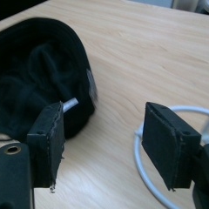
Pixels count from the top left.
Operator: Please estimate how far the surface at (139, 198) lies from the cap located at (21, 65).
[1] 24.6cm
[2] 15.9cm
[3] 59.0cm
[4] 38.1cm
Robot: [1] 24.6cm
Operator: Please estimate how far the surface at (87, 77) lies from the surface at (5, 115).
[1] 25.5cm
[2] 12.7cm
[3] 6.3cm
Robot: [2] 12.7cm
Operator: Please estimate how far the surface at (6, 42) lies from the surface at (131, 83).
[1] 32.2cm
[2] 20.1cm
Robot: [2] 20.1cm
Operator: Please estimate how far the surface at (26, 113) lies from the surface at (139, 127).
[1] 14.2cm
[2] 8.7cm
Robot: [1] 14.2cm
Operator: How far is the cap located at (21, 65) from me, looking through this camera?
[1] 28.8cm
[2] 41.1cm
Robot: [1] 28.8cm
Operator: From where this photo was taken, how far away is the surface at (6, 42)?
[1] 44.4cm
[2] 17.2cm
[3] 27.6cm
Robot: [3] 27.6cm
